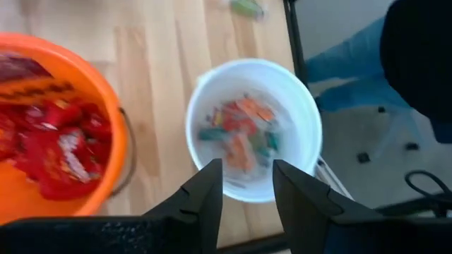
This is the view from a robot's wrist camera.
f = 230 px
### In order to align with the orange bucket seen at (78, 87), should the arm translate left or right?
Left.

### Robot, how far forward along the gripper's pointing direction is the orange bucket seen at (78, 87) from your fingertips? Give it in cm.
Roughly 14.0 centimeters.

